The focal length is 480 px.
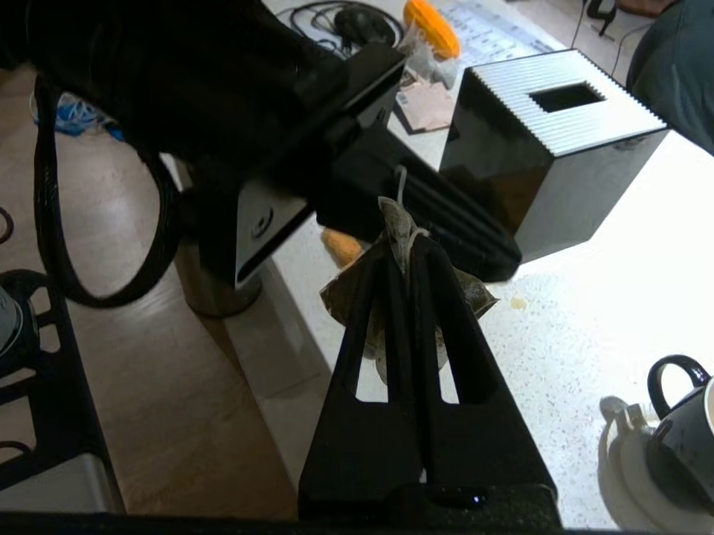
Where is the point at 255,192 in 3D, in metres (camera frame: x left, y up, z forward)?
(0.033, 0.025, 0.156)

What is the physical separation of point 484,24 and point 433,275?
32.68 inches

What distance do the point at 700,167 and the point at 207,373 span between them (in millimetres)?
1160

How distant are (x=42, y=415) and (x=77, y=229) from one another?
131.7 cm

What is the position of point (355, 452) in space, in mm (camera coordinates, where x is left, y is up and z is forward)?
(0, -28, 73)

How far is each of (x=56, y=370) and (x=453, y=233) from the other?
436mm

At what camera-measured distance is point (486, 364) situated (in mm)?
90

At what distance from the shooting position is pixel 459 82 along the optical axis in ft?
2.261

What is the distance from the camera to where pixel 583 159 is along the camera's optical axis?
38.7 cm

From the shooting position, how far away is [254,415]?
121.7cm

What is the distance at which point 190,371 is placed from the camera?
4.205 ft

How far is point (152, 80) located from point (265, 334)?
121.2cm

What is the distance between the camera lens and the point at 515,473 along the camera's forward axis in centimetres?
7.1

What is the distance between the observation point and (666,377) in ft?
1.414

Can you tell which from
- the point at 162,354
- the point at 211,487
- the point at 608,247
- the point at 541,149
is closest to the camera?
the point at 541,149

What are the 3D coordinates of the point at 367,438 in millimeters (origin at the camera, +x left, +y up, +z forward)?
(-2, -27, 75)

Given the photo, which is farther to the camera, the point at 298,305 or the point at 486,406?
the point at 298,305

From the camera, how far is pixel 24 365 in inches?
17.85

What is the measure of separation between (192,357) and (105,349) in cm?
24.1

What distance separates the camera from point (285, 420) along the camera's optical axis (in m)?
1.212

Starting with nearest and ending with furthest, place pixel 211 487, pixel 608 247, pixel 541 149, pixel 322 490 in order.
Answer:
pixel 322 490, pixel 541 149, pixel 608 247, pixel 211 487

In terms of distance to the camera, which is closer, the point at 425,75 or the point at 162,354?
the point at 425,75

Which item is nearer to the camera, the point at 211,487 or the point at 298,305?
the point at 298,305
